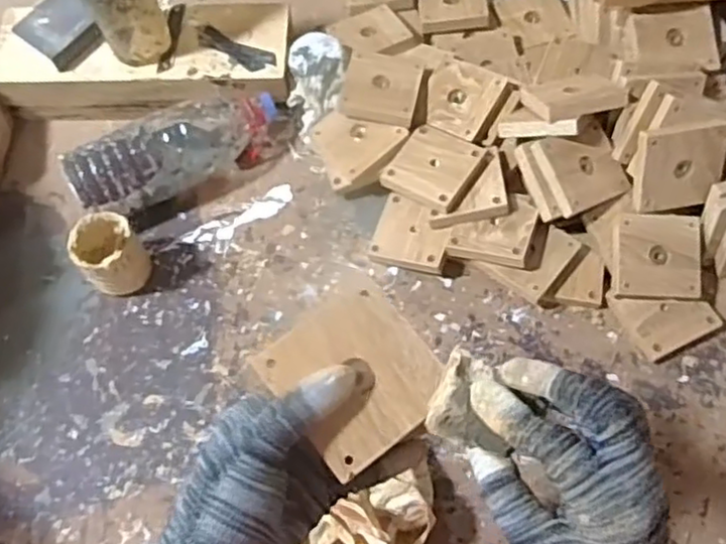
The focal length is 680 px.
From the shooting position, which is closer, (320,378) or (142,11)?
(320,378)

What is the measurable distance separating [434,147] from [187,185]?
0.918ft

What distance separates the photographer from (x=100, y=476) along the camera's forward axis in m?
0.638

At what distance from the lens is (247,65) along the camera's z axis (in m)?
0.767

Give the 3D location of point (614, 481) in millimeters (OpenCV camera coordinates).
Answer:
(115, 96, 310)

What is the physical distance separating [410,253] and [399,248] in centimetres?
1.3

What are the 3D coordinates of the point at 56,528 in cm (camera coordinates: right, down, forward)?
(-28.2, 23.7, 61.3)

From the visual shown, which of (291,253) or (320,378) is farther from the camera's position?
(291,253)

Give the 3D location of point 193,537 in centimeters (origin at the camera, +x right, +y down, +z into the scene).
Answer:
(-8.0, 12.6, 31.5)

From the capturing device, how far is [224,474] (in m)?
0.326

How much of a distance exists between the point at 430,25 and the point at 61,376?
0.582 m

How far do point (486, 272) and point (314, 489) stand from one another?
39.5cm

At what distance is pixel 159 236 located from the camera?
761 millimetres

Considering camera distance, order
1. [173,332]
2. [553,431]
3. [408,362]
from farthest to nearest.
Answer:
[173,332] > [408,362] > [553,431]

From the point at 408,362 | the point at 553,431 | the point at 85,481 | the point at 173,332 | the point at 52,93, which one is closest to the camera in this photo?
the point at 553,431

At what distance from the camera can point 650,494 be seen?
0.310 m

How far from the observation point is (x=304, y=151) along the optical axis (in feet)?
2.644

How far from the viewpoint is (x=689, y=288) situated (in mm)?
688

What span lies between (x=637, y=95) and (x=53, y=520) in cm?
69.5

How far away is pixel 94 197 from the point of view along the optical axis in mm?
709

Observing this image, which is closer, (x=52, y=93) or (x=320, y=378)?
(x=320, y=378)

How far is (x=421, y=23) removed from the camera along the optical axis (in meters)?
0.843

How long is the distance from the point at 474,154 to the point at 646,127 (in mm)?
169
